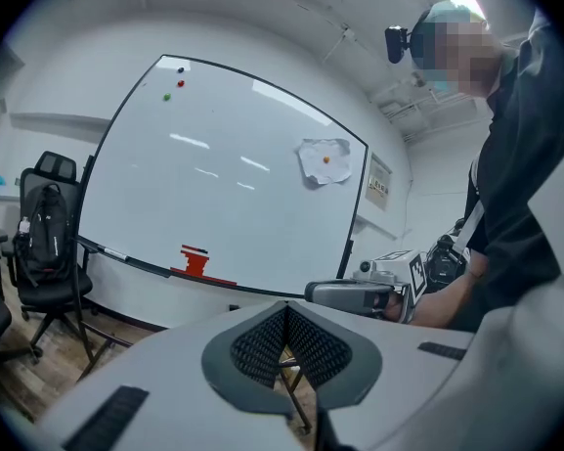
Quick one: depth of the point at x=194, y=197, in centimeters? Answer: 47 cm
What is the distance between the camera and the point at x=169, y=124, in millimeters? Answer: 418 mm
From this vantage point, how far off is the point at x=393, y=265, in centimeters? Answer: 17 cm
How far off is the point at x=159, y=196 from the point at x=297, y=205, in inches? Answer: 21 in
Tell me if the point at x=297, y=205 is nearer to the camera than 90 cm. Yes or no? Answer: Yes
